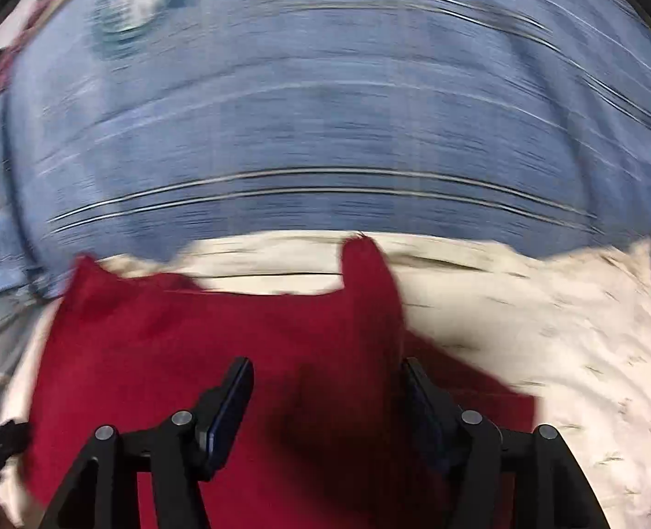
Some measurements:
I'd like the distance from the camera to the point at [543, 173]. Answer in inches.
Approximately 7.0 in.
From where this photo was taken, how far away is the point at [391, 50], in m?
Approximately 0.160 m.
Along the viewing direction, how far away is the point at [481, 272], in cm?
Approximately 21.3 cm.
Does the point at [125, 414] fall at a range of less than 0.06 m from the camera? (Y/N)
N.
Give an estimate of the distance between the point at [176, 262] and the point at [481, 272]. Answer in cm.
Approximately 29.1 cm.
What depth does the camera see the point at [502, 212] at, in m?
Approximately 0.204 m.
